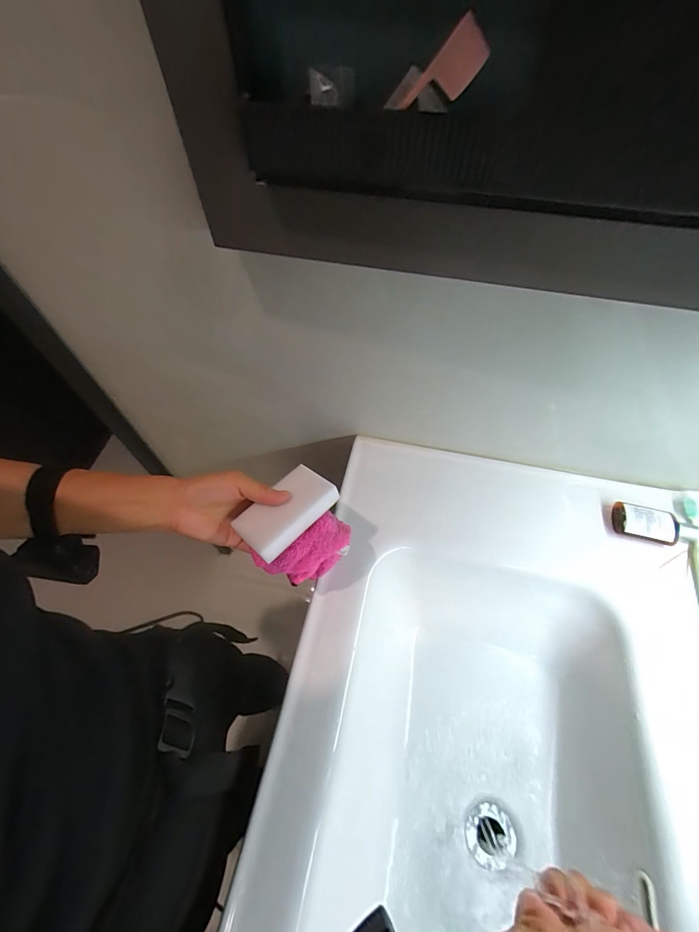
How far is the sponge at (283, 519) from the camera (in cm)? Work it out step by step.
Opposite edges: (248, 546), (323, 477)
Actual span ≈ 10.7 cm
Apparent span = √((323 − 248)² + (546 − 477)²) = 102 px
Focal length ≈ 370 px
Distance from the camera = focal length × actual span / apparent span = 370 × 10.7 / 102 = 38.8 cm
